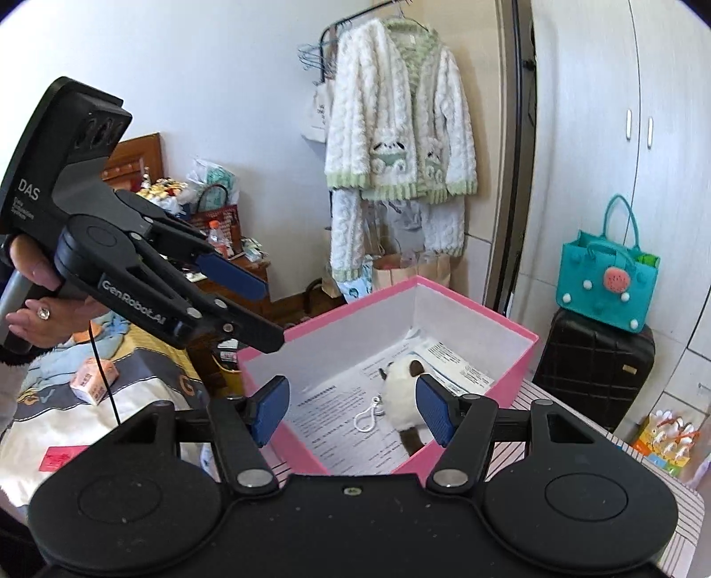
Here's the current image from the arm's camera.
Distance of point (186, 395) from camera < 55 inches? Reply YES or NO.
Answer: YES
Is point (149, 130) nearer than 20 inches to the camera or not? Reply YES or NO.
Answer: NO
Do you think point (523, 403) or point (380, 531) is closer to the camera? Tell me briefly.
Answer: The nearer one is point (380, 531).
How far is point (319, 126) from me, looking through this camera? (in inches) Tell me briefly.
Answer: Looks like 52.1 inches.
